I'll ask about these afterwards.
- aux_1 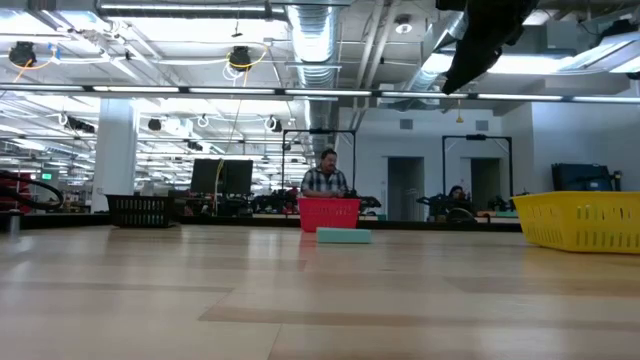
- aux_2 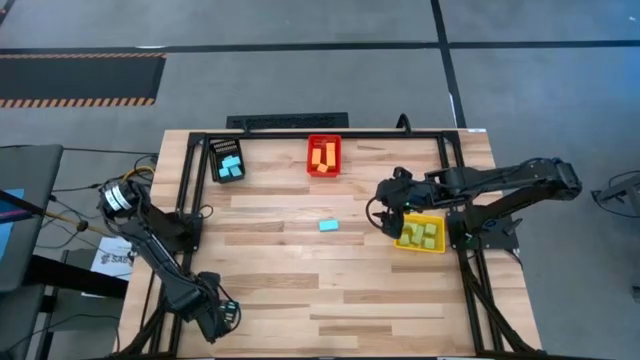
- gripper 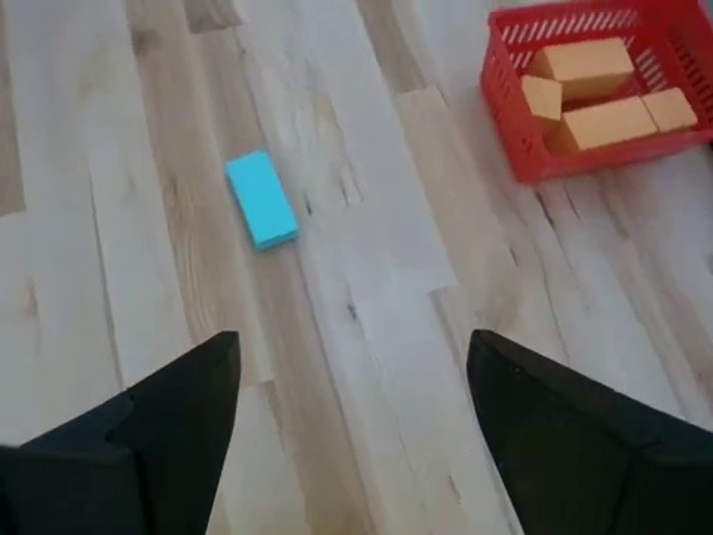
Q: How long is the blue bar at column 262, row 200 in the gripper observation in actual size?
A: 0.063 m
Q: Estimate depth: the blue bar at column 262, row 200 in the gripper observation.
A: 0.311 m
